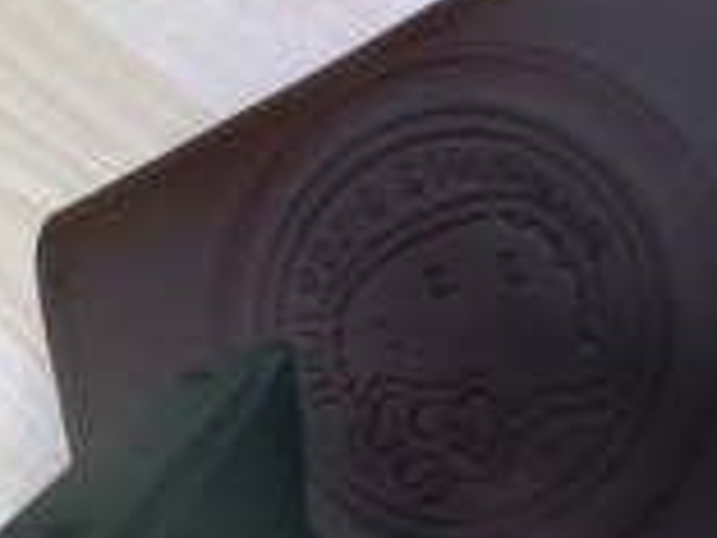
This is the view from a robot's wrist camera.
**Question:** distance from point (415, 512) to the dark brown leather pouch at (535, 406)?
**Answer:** 0.018 metres

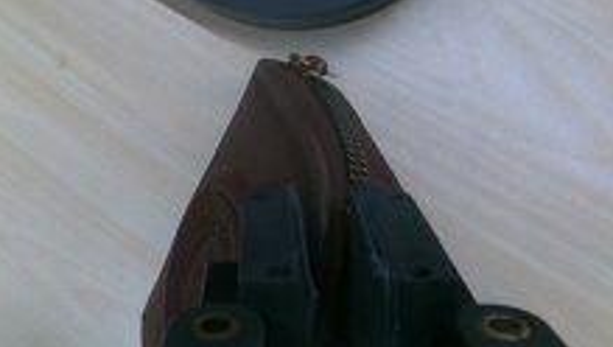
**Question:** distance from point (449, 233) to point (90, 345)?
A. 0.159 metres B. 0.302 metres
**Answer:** A. 0.159 metres

